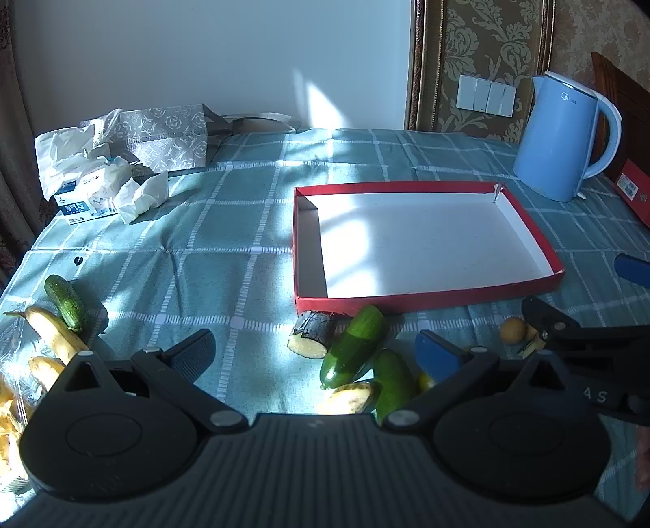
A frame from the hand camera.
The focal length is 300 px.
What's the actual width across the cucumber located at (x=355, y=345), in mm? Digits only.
31
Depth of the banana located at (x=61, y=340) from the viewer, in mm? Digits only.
223
